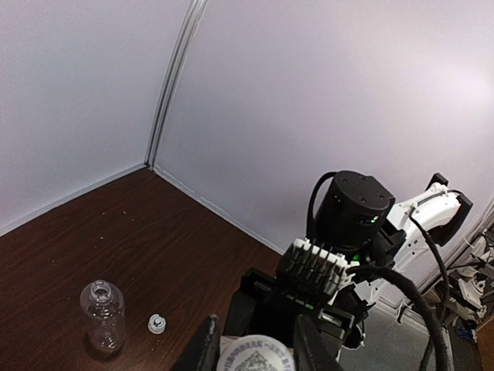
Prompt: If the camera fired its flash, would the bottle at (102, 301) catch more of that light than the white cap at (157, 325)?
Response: Yes

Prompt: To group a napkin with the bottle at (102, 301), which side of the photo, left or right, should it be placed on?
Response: Left

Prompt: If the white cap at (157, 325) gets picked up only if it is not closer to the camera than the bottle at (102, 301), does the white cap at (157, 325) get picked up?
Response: Yes

